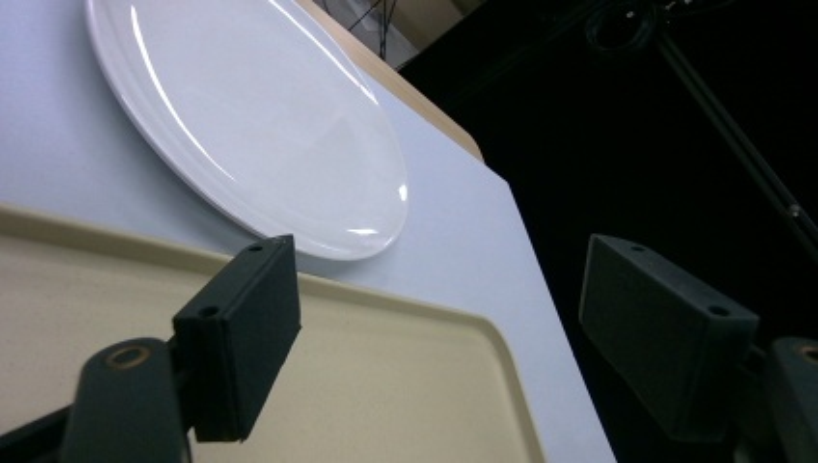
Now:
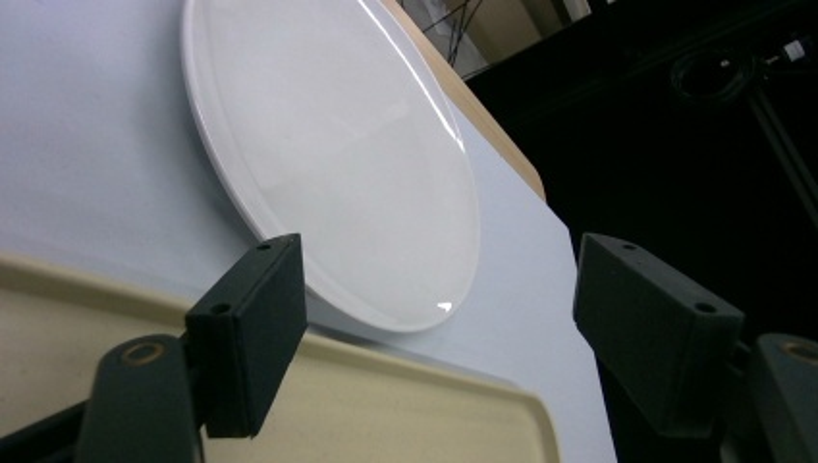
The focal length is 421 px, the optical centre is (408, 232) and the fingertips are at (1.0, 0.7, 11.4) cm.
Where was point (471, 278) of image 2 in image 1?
[404, 216]
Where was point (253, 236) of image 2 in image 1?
[195, 193]
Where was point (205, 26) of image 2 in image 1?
[111, 27]
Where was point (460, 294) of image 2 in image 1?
[394, 228]
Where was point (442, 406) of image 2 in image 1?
[394, 326]
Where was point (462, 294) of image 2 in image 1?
[396, 228]
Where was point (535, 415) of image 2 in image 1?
[488, 336]
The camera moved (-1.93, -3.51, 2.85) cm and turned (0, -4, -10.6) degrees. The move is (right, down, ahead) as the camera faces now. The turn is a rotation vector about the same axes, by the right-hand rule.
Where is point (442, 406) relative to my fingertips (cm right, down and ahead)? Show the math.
In image 1: (394, 326)
Lens distortion: small
Without the rotation = (394, 326) rotated by (0, 4, 10.6) degrees = (406, 324)
Parallax in y = 324 − 406 = -82 px
Pixels from centre = 324 − 232 = 92 px
Depth = (focal length × move down − pixels from centre × move ahead) ÷ parallax = (421 × (-3.51) − 92 × 2.85) ÷ (-82) = (-1477.71 − 262.2) ÷ (-82) = -1739.91 ÷ (-82) = 21.2 cm
Right of the camera = (x − centre x) × depth ÷ focal length = (442 − 408) × 21.2 ÷ 421 = 1.7 cm
Down from the camera = (y − centre y) × depth ÷ focal length = (406 − 232) × 21.2 ÷ 421 = 8.8 cm
From the fingertips = (right, down, depth) − fingertips = (1.7, 8.8, 21.2) − (1.0, 0.7, 11.4) = (0.7, 8.1, 9.8) cm
Is that point where the fingertips would close? no
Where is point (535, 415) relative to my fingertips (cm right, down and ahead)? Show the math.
In image 1: (488, 336)
Lens distortion: small
Without the rotation = (488, 336) rotated by (0, 4, 10.6) degrees = (498, 353)
Parallax in y = 353 − 415 = -62 px
Pixels from centre = 353 − 232 = 121 px
Depth = (focal length × move down − pixels from centre × move ahead) ÷ parallax = (421 × (-3.51) − 121 × 2.85) ÷ (-62) = (-1477.71 − 344.85) ÷ (-62) = -1822.56 ÷ (-62) = 29.4 cm
Right of the camera = (x − centre x) × depth ÷ focal length = (535 − 408) × 29.4 ÷ 421 = 8.9 cm
Down from the camera = (y − centre y) × depth ÷ focal length = (415 − 232) × 29.4 ÷ 421 = 12.8 cm
From the fingertips = (right, down, depth) − fingertips = (8.9, 12.8, 29.4) − (1.0, 0.7, 11.4) = (7.9, 12.1, 18.0) cm
Is that point where the fingertips would close? no
